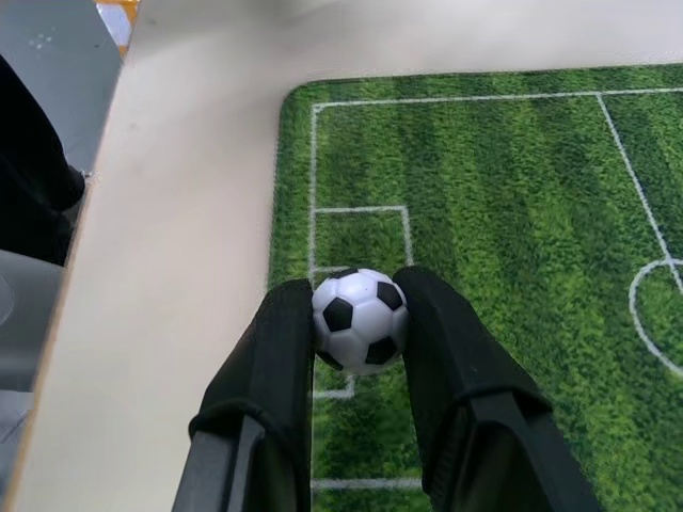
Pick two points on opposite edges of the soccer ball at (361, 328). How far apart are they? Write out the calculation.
True size ≈ 2.2 cm
Endpoints: (355, 268), (366, 374)
Apparent size = √((366 − 355)² + (374 − 268)²) = 107 px
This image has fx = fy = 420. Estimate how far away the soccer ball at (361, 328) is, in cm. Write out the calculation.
Depth = focal length × true size ÷ apparent size = 420 × 2.2 ÷ 107 = 8.6 cm
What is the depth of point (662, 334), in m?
0.118
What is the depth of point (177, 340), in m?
0.125
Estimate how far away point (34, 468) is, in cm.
10.6
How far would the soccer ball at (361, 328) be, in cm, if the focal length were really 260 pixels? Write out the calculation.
Depth = focal length × true size ÷ apparent size = 260 × 2.2 ÷ 107 = 5.3 cm
